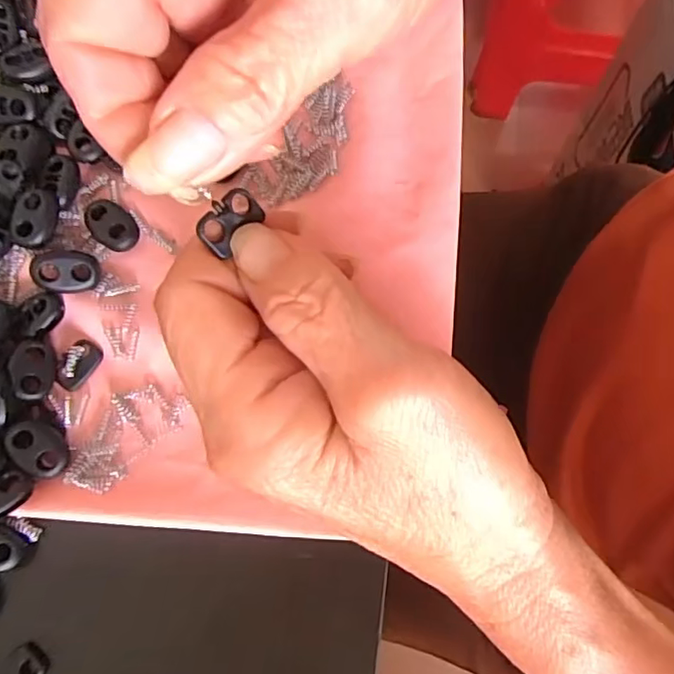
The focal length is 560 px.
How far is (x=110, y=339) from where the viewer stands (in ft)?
0.67

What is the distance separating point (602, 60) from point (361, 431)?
0.99 meters

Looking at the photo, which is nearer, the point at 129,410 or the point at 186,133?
the point at 186,133

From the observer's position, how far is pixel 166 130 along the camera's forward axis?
0.13 meters

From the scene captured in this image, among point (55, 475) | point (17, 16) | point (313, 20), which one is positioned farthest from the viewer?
point (17, 16)

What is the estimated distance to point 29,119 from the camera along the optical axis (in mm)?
219

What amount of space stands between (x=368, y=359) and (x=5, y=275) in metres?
0.16

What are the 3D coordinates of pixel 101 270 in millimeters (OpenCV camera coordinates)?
(-86, -24, 210)

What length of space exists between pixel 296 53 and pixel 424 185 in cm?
10.3

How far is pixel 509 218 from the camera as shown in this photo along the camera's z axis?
39.1 centimetres

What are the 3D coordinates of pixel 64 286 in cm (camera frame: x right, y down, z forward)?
(-9.6, -1.8, 20.3)

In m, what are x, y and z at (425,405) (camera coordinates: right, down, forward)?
(0.019, 0.015, 0.119)

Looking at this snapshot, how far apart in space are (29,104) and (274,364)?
16.2 cm

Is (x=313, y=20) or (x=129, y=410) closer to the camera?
(x=313, y=20)

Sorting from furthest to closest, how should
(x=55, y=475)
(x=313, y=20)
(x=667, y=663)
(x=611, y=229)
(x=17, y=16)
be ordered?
(x=611, y=229) > (x=17, y=16) > (x=55, y=475) > (x=667, y=663) > (x=313, y=20)

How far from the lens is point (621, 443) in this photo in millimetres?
255

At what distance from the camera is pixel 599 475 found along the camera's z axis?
10.22 inches

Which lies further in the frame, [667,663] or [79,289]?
[79,289]

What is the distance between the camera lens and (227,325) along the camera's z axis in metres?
0.13

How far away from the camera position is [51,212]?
8.22 inches

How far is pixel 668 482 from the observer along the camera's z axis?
0.24 meters

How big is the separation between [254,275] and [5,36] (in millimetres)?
166

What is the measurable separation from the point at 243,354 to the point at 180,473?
83mm
